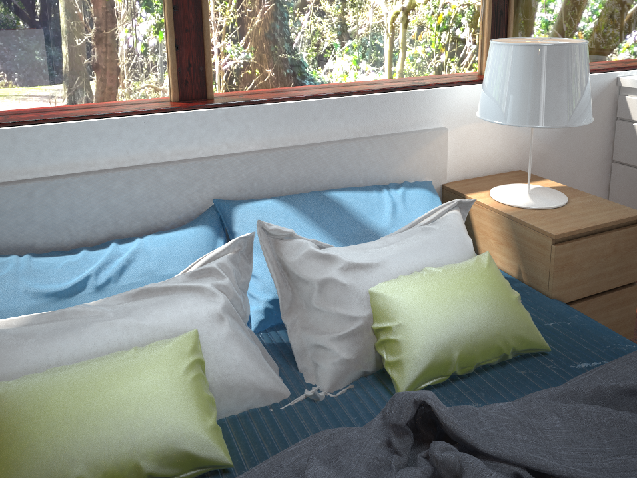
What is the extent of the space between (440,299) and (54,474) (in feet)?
3.06

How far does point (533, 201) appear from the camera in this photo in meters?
2.13

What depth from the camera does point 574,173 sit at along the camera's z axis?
273cm

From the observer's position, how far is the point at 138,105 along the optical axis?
1.91m

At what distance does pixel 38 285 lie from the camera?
157 cm

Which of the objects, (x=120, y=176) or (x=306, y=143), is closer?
(x=120, y=176)

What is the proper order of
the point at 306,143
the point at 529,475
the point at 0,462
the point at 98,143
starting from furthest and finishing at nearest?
the point at 306,143, the point at 98,143, the point at 0,462, the point at 529,475

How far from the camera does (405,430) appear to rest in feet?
3.82

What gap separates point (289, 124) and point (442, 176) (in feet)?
2.30

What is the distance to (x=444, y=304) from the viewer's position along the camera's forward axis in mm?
1555

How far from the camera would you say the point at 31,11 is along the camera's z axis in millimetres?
1694

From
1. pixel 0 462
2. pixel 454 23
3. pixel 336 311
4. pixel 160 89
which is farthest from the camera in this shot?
pixel 454 23

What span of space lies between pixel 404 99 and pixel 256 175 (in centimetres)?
66

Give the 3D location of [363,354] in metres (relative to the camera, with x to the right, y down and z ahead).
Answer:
(0.11, 0.29, 1.56)

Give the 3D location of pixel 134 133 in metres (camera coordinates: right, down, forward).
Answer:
(-0.58, -0.33, 1.82)

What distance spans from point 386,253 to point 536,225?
59 cm

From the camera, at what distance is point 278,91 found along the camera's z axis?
212 cm

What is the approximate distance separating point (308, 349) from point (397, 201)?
0.71 metres

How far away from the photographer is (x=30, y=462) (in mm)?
1167

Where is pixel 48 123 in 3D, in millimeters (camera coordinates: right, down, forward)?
(-813, -344, 1723)

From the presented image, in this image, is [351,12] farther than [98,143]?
Yes

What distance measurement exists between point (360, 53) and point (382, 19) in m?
0.17
